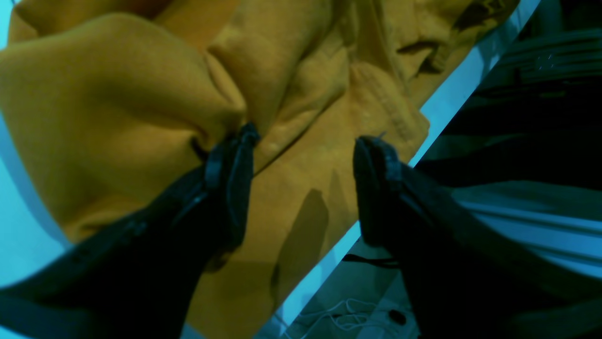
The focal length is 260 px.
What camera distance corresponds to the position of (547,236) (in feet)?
0.74

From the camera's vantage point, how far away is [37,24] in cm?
9.3

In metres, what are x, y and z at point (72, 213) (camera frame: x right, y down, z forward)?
(-0.095, 0.017, 0.102)

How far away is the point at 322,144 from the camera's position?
0.16 meters

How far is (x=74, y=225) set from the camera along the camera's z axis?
4.05 inches

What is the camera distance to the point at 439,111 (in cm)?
24.4

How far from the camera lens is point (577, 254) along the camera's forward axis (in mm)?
204

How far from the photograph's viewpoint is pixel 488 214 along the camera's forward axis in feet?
0.89

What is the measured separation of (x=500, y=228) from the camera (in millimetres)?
253

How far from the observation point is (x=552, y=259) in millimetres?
212
